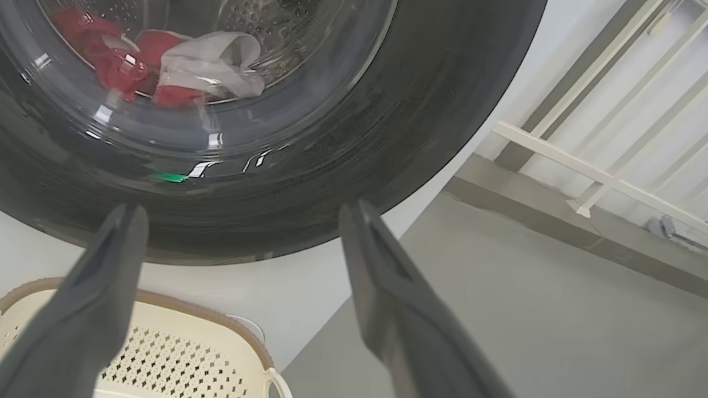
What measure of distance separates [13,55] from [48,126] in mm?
63

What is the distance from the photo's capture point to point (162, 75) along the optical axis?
45.4 centimetres

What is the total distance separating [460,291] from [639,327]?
0.751m

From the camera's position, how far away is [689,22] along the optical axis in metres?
1.516

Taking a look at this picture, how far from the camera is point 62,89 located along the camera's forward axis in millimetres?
365

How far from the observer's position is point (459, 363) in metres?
0.071

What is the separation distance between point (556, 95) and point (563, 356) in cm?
79.6

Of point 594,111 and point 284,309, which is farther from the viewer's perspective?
point 594,111

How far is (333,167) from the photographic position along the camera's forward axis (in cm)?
41.7

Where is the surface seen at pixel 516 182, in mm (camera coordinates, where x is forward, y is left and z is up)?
(1846, -549, 57)

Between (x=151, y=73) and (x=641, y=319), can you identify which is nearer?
(x=151, y=73)

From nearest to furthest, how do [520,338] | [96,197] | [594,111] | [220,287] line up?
1. [96,197]
2. [220,287]
3. [520,338]
4. [594,111]

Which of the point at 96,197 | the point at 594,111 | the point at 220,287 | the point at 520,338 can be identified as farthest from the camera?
the point at 594,111

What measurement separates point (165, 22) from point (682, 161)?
184.0 centimetres

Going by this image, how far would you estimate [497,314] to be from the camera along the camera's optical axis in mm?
1240

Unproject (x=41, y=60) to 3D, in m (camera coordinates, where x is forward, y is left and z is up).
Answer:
(0.349, 0.254, 0.113)

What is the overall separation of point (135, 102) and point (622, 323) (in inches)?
62.41

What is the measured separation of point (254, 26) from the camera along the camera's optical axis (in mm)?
466

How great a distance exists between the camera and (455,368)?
0.230 feet

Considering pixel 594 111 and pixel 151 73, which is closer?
pixel 151 73

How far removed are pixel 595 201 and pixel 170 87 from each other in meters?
1.755

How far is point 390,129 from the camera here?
0.404 metres

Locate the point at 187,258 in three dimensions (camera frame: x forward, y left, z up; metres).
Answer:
(0.427, 0.151, -0.057)
